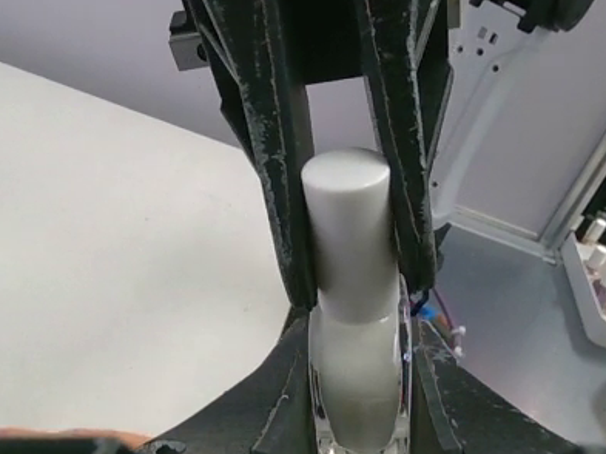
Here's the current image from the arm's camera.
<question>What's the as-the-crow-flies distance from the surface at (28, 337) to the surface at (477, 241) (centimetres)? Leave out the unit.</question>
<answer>58.2</answer>
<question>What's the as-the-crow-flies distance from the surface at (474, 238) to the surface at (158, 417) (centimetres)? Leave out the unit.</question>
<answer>53.1</answer>
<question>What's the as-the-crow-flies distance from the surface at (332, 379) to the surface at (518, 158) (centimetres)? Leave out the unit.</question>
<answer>79.1</answer>
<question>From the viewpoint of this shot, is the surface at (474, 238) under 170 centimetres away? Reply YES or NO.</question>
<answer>YES</answer>
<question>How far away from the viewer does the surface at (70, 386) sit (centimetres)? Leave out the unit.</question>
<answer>49.3</answer>
